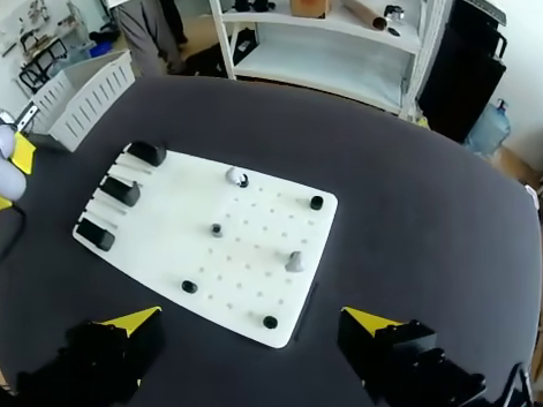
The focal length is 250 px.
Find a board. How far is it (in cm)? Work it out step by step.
Location: (250, 270)
Endpoints: (174, 302), (229, 165)
Size in pixels = √((229 - 174)² + (302 - 165)²) = 148 px
True size ≈ 14.2 cm
Depth = focal length · true size / size in pixels = 250 · 14.2 / 148 = 24.0 cm
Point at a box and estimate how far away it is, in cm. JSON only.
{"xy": [76, 97], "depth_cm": 29.3}
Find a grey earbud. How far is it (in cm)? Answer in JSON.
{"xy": [295, 261], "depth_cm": 21.1}
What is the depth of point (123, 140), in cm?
32.7
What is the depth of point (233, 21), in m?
1.005
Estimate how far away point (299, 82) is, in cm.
127.2
